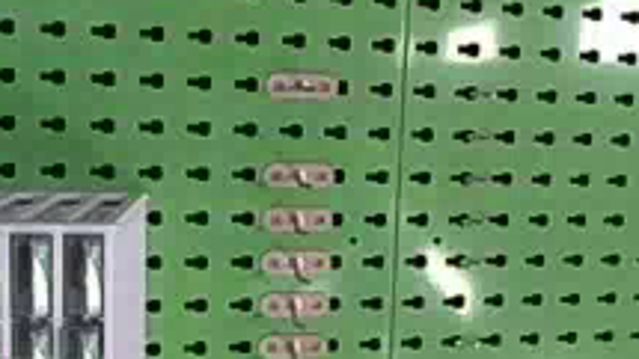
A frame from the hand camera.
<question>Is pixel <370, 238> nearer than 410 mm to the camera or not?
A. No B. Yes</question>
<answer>A</answer>
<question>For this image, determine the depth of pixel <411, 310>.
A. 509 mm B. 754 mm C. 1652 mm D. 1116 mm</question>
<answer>B</answer>
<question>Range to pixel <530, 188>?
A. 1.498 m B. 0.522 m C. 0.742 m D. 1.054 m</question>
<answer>C</answer>
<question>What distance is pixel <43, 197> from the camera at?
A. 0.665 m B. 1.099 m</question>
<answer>A</answer>
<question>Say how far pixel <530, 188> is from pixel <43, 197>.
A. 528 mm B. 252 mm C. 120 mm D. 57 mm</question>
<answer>A</answer>
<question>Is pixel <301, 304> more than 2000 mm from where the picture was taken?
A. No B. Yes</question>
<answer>A</answer>
